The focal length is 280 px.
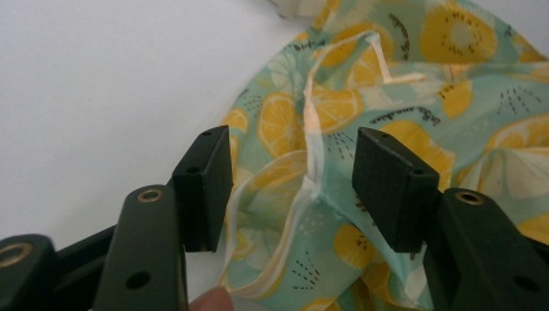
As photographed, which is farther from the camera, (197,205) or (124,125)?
(124,125)

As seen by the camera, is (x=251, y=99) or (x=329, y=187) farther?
(x=251, y=99)

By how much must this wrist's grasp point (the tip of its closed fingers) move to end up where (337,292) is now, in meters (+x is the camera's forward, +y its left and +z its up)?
(0.000, -0.019, -0.057)

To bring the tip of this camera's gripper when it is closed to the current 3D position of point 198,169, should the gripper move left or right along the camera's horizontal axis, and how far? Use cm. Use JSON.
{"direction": "left", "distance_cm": 2.6}

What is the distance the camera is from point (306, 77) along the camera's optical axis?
19.0 cm

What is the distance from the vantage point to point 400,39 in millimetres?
188

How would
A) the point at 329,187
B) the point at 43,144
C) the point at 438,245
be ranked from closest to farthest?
the point at 438,245 → the point at 329,187 → the point at 43,144

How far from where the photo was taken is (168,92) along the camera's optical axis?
19.8cm

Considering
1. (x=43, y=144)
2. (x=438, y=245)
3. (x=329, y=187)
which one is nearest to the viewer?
(x=438, y=245)

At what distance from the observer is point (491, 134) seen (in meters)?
0.121

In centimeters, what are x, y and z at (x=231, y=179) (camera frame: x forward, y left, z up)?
(11.6, 1.8, -1.0)

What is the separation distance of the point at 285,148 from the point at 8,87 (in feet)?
0.602

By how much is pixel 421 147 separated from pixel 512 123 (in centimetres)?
4.5

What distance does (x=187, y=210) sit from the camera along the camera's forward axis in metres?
0.080

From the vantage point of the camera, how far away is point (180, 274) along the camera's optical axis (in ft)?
0.173

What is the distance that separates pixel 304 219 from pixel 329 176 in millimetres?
19

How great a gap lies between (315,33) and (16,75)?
0.694ft

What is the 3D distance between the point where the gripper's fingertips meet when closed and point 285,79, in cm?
8.9

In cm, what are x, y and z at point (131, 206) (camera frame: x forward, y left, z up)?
(7.0, 3.6, -1.3)

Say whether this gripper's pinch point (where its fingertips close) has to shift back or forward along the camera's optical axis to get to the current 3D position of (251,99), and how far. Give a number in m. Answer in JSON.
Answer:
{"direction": "forward", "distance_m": 0.058}

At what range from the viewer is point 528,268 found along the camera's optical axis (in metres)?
0.050

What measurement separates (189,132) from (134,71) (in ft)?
0.220

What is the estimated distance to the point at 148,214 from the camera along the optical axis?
2.64 inches

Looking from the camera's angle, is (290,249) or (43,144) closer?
(290,249)

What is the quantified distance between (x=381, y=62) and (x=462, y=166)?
0.254ft

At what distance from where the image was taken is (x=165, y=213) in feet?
0.221

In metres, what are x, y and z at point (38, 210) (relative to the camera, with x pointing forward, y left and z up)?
(0.147, 0.125, -0.029)
